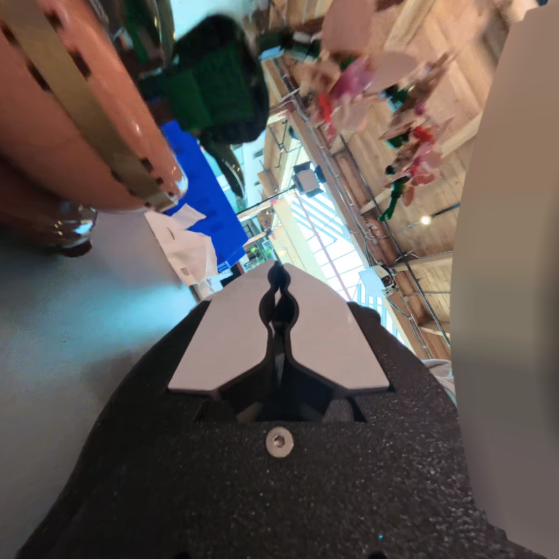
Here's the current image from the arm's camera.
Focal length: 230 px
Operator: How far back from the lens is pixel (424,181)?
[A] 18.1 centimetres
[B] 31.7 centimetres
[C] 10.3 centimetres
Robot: [A] 18.1 centimetres
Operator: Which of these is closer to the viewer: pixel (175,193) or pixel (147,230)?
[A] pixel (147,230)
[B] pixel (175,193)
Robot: [B] pixel (175,193)
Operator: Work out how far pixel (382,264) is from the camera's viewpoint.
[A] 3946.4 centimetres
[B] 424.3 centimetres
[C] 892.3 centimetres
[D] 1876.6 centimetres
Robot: [B] 424.3 centimetres
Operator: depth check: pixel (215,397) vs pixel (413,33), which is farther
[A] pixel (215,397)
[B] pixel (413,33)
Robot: [B] pixel (413,33)
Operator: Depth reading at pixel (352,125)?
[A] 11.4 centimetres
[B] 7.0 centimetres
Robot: [A] 11.4 centimetres
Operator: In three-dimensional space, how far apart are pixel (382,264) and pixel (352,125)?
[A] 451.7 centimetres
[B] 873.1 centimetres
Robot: [A] 451.7 centimetres
